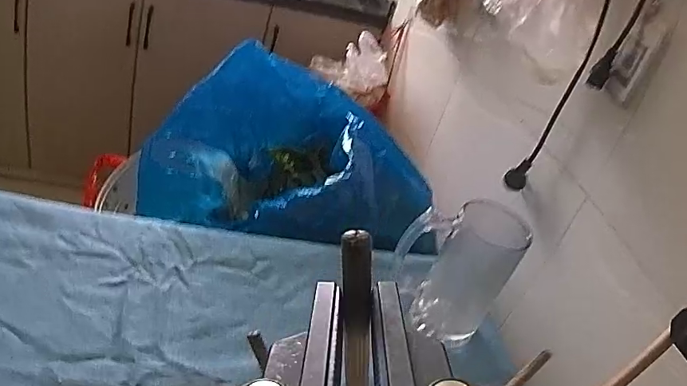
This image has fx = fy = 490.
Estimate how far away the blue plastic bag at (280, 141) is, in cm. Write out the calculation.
Physical size ≈ 40.6 cm
Edge pixels: (164, 123), (410, 161)
Size in the image = √((410 − 164)² + (161 − 123)²) = 249 px
Distance = focal length × physical size / size in the image = 490 × 40.6 / 249 = 79.9 cm
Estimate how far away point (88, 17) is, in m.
1.22
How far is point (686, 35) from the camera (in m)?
0.46
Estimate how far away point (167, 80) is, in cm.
138.0
